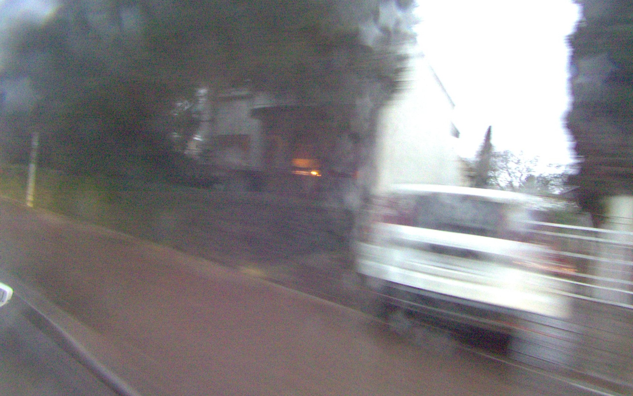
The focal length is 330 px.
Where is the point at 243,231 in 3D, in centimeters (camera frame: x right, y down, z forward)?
(-118, 38, 520)

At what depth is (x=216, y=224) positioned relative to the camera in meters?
5.55

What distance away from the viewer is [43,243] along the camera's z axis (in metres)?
6.01

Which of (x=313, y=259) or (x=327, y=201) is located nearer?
(x=313, y=259)

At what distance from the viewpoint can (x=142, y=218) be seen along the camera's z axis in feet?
22.7

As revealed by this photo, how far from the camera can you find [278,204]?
5.66 meters

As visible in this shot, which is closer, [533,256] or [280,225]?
[533,256]

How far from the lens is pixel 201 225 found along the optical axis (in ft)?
19.2

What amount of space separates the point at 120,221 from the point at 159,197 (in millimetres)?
1524

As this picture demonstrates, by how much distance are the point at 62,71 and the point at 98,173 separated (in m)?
2.59

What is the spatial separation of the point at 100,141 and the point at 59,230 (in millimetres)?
2170

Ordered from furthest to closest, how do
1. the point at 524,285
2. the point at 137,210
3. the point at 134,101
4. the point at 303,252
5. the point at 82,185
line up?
the point at 82,185 > the point at 137,210 > the point at 303,252 > the point at 134,101 > the point at 524,285

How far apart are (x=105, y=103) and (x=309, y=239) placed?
466 cm

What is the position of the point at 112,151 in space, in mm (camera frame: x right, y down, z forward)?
(-4653, -1209, 7382)

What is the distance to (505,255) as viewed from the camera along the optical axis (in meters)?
2.97

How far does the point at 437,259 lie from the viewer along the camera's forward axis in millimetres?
3198

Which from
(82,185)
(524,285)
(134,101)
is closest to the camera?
(524,285)

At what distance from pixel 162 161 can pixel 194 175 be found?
0.71 metres

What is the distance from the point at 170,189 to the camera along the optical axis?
6548mm

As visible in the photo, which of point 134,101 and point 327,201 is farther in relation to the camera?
point 327,201

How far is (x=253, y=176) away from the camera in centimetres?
1070

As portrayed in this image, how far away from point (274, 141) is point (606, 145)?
19.5ft

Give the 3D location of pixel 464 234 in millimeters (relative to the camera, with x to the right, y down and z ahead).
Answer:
(1404, 254, 3119)
